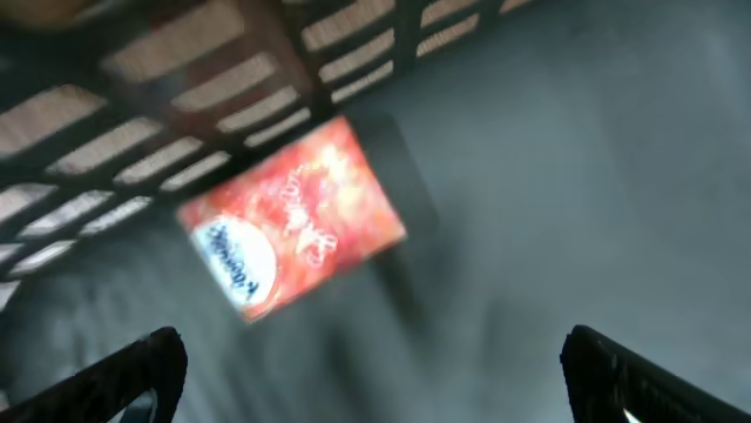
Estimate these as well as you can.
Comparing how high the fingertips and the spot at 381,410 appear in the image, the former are higher.
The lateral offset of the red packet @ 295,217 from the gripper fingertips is 3.4 centimeters left.
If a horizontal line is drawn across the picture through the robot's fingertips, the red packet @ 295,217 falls above it.
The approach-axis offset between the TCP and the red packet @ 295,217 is 7.6 centimeters.
